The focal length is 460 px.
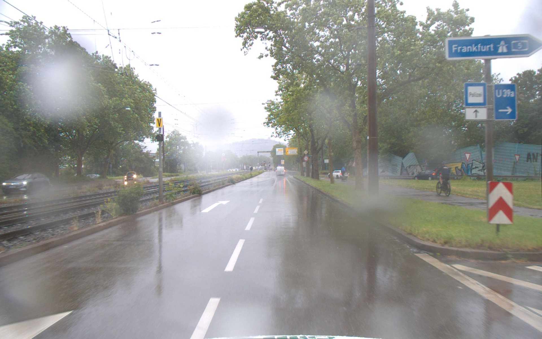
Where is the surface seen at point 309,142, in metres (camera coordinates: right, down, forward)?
(4.63, -3.15, 62.55)

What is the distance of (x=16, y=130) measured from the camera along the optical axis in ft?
153

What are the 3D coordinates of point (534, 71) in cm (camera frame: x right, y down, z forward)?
(3458, -1219, 6089)

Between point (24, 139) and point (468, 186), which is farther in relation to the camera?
point (24, 139)

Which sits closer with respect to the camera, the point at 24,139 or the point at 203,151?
the point at 203,151

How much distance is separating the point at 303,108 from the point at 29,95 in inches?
1204

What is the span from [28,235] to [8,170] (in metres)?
39.8

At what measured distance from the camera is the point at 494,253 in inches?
319

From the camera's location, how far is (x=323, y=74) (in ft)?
88.2

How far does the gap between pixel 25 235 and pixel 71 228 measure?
38.6 inches

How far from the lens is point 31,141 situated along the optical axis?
47.2 m

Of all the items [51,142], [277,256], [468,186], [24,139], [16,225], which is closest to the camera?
[277,256]

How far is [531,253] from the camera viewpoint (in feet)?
25.8

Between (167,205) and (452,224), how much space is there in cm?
1109

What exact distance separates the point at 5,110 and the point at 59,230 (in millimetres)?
42475

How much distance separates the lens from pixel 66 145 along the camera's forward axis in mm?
59663

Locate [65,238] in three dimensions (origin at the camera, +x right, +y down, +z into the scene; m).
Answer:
(-4.19, 1.36, 9.12)

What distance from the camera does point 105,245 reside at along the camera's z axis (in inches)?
346

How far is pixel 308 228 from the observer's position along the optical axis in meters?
59.8

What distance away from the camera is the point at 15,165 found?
46.0 metres

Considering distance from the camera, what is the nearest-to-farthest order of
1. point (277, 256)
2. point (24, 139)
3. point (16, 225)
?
point (277, 256), point (16, 225), point (24, 139)

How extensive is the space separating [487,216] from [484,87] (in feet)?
14.8

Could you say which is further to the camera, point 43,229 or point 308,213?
point 308,213
